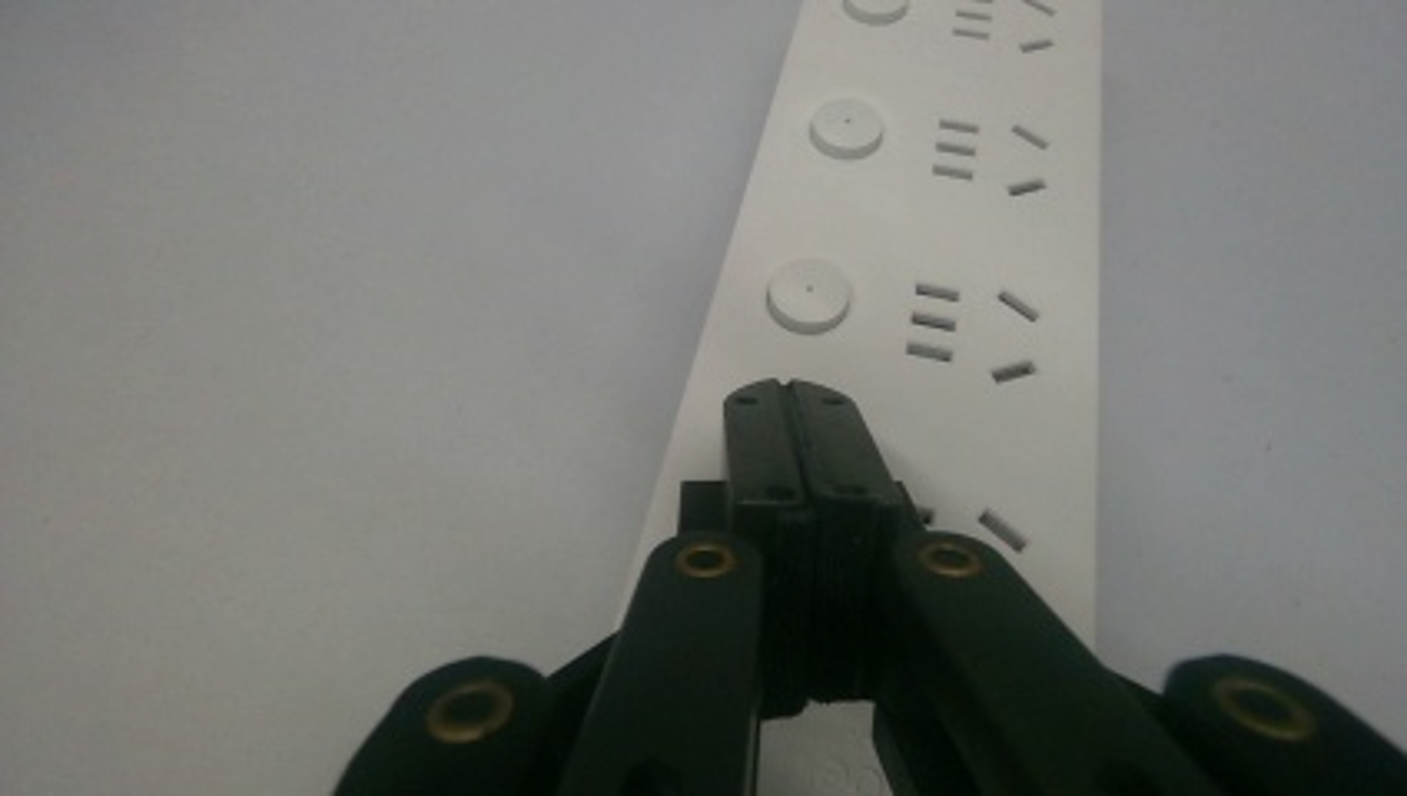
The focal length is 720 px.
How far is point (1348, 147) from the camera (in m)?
0.192
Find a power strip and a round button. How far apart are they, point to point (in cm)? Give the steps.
Power strip: at (907, 293), depth ≈ 13.4 cm
Round button: at (808, 290), depth ≈ 13.3 cm
Difference in the image plane ≈ 1.9 cm
Depth difference = 13.4 - 13.3 = 0.1 cm
Distance = √(difference in the image plane² + depth difference²) = √(1.9² + 0.1²) = 1.9 cm
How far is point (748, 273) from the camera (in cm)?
13.8
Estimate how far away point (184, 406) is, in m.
0.159
